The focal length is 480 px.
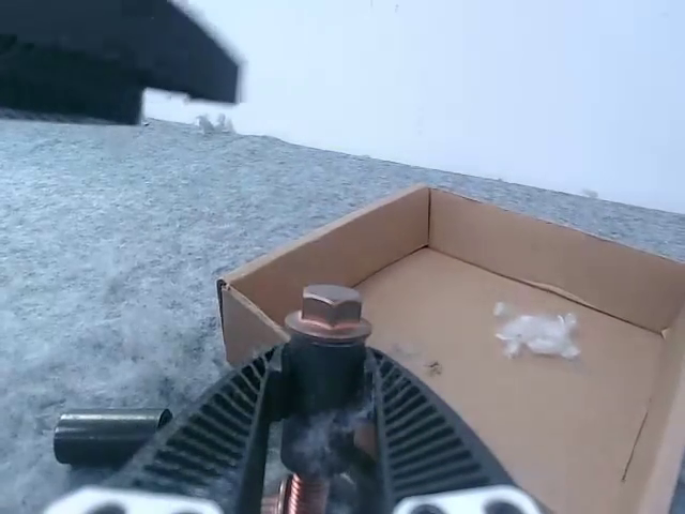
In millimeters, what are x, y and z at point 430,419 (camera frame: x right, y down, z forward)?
(15, 30, 91)

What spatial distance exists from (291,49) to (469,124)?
0.177 meters

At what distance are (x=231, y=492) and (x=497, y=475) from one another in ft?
0.138

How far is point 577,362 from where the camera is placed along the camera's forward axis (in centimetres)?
21.5

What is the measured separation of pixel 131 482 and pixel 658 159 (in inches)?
16.15

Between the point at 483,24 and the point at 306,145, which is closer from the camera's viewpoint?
the point at 483,24

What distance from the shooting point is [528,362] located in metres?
0.213

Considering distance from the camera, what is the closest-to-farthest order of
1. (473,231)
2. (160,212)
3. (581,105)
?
(473,231) < (160,212) < (581,105)

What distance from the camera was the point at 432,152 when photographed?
43.5 cm

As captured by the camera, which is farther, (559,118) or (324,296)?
(559,118)

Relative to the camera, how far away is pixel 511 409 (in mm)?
190

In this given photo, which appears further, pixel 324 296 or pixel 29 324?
pixel 29 324

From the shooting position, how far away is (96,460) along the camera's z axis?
158 mm

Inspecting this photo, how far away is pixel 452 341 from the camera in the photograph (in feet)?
0.730

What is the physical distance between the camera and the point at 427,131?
0.428 meters

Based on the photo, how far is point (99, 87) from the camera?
0.339 feet

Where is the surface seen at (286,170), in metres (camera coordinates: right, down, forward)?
(-0.058, -0.075, 0.416)

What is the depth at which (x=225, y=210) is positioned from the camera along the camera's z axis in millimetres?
342

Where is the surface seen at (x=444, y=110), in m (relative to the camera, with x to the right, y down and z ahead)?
(0.079, -0.126, 0.414)

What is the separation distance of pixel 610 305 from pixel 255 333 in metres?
0.179

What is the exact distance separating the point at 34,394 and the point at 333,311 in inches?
5.96

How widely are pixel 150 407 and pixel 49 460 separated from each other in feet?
0.116

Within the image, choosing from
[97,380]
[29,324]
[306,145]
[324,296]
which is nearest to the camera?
[324,296]
